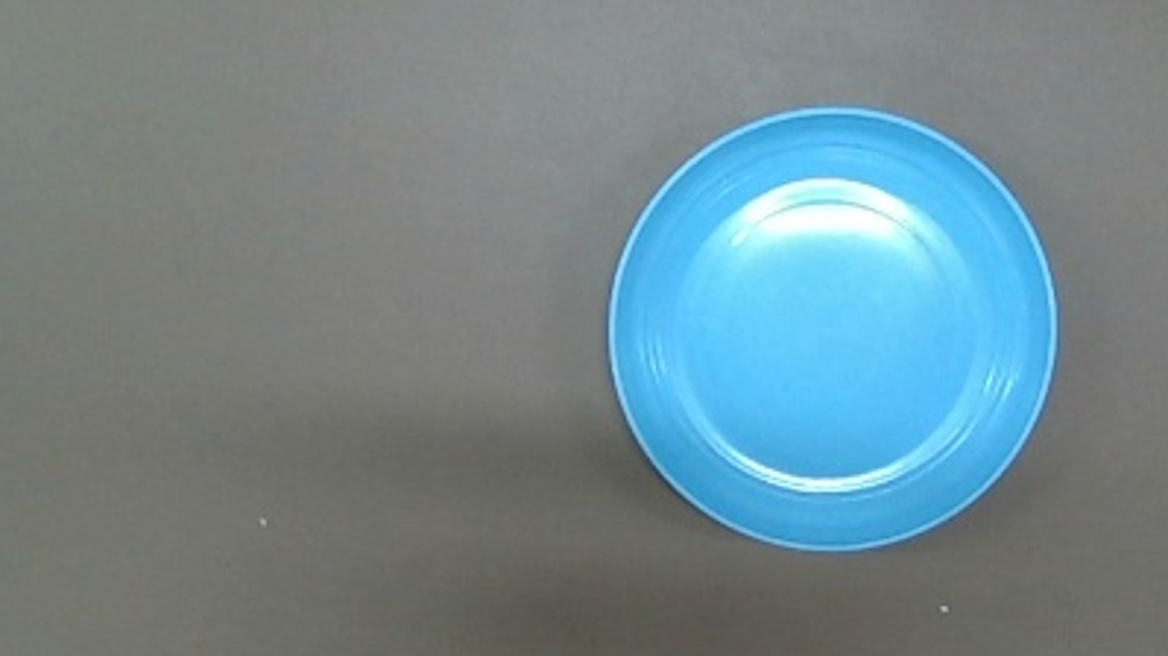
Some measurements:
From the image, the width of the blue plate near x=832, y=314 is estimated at 7.8 inches.
